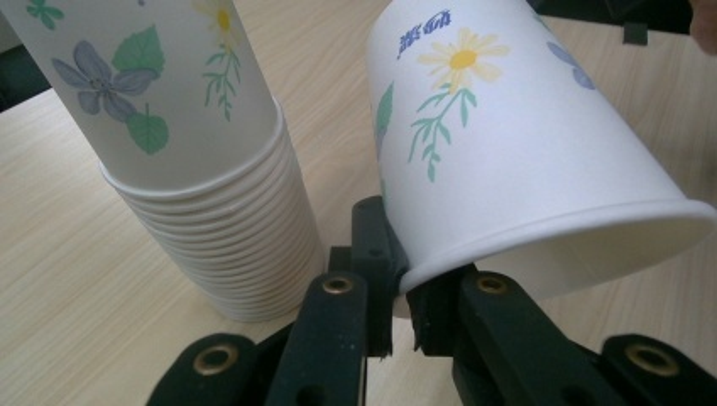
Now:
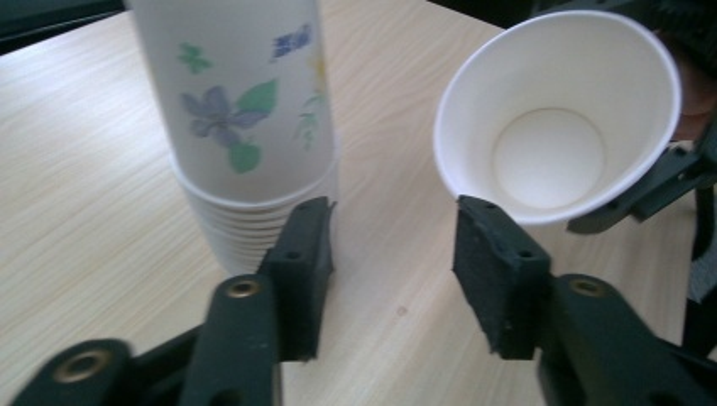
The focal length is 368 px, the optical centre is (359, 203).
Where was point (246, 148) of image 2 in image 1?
[145, 119]
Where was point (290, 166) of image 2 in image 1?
[210, 140]
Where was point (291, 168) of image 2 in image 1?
[212, 142]
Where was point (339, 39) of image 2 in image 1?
[324, 46]
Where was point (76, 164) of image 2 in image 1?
[64, 199]
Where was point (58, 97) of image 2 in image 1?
[52, 139]
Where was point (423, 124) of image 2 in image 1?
hidden
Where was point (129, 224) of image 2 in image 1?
[110, 250]
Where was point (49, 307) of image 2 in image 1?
[25, 343]
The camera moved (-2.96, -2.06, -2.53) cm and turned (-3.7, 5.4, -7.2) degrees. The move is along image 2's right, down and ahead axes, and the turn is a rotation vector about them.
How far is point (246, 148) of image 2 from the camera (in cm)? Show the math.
Same point in image 1: (145, 119)
Lens distortion: small
Corrected for the turn = (145, 119) rotated by (3.7, -5.4, 7.2) degrees = (106, 57)
Disparity in x = 106 - 246 = -140 px
Pixels from centre = 106 - 359 = -253 px
Depth = (focal length * move right - pixels from centre * move ahead) / disparity = (368 * (-2.96) - (-253) * (-2.53)) / (-140) = (-1089.28 - 640.09) / (-140) = -1729.37 / (-140) = 12.4 cm
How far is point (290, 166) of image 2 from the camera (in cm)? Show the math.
Same point in image 1: (210, 140)
Lens distortion: small
Corrected for the turn = (210, 140) rotated by (3.7, -5.4, 7.2) degrees = (177, 90)
Disparity in x = 177 - 290 = -113 px
Pixels from centre = 177 - 359 = -182 px
Depth = (focal length * move right - pixels from centre * move ahead) / disparity = (368 * (-2.96) - (-182) * (-2.53)) / (-113) = (-1089.28 - 460.46) / (-113) = -1549.74 / (-113) = 13.7 cm
